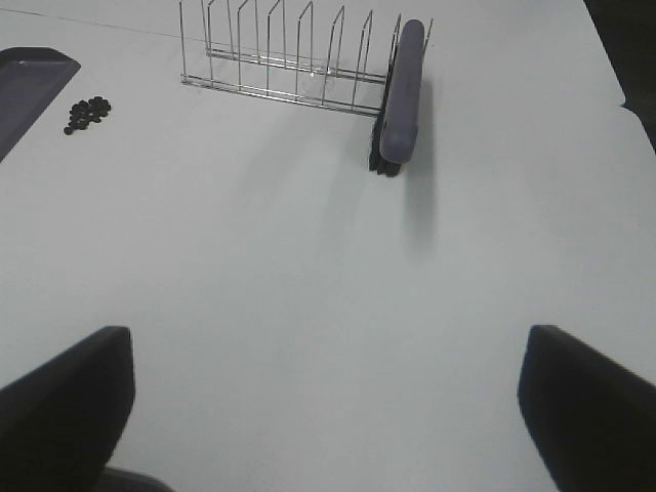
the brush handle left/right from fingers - right: 7 cm
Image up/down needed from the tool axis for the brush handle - up
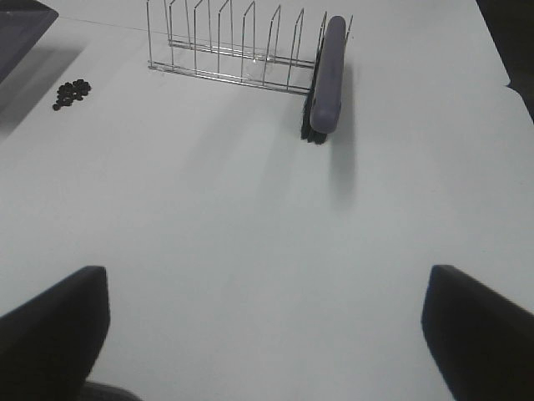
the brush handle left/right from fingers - right: 6 cm
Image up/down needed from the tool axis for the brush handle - up
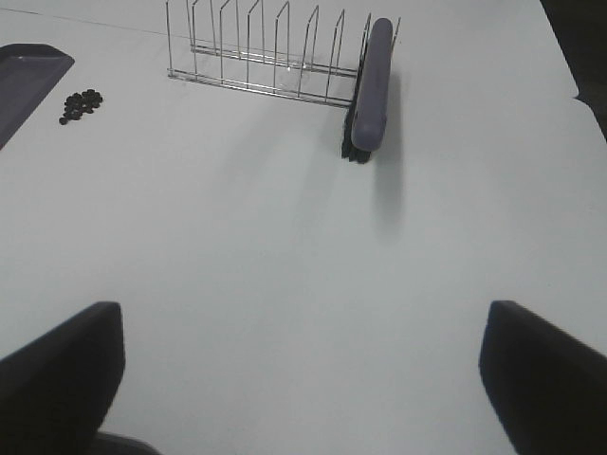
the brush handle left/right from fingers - right: 7 cm
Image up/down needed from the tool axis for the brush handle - up
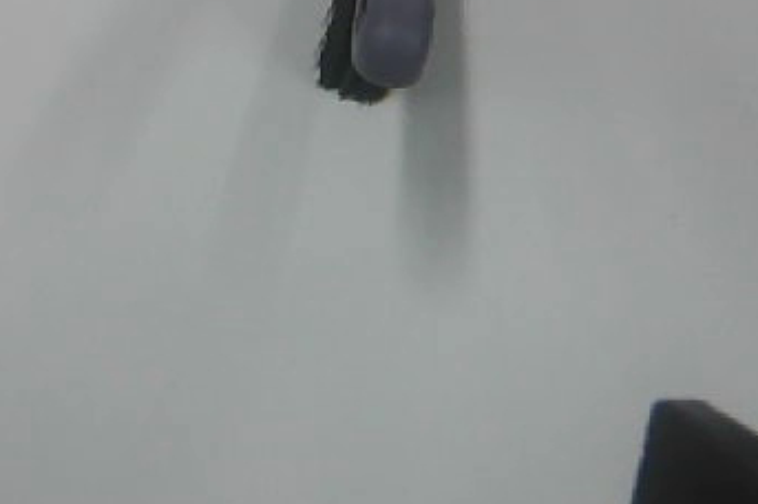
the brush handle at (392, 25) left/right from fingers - right: 6 cm
